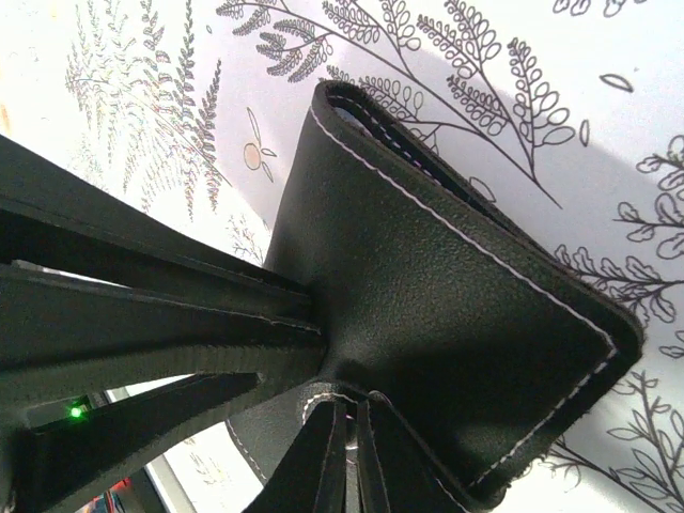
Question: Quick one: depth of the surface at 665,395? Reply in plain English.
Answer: Relative to the camera, the surface at 665,395 sits at a depth of 7.1 cm.

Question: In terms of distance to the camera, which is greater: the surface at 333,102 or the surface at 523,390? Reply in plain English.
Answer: Measured from the camera, the farther of the surface at 333,102 and the surface at 523,390 is the surface at 333,102.

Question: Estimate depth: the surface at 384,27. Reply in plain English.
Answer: From where the picture was taken, the surface at 384,27 is about 9.3 cm away.

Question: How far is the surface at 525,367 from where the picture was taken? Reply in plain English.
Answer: The estimated depth of the surface at 525,367 from the camera is 7.3 cm.

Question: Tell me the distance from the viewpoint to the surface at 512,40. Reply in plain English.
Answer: The surface at 512,40 is at a depth of 7.6 cm.

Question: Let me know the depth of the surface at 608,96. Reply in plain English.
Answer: The surface at 608,96 is at a depth of 6.7 cm.

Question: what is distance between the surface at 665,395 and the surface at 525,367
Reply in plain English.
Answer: A straight line from the surface at 665,395 to the surface at 525,367 would be 2.2 cm long.

